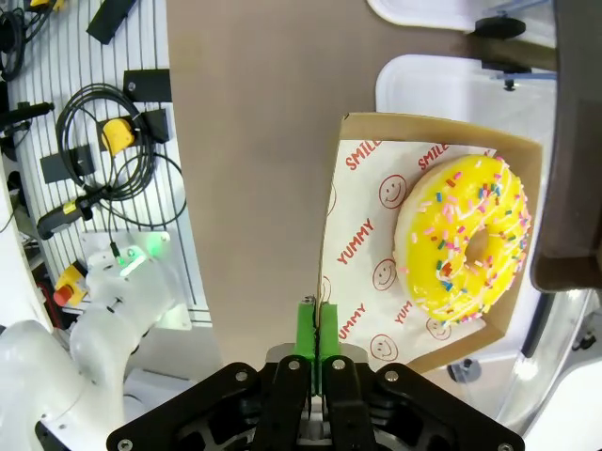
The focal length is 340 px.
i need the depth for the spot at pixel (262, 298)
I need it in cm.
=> 50.1 centimeters
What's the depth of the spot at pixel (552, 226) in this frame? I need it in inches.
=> 8.7 inches
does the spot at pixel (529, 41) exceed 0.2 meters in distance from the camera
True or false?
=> true
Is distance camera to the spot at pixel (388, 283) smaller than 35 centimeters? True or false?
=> true
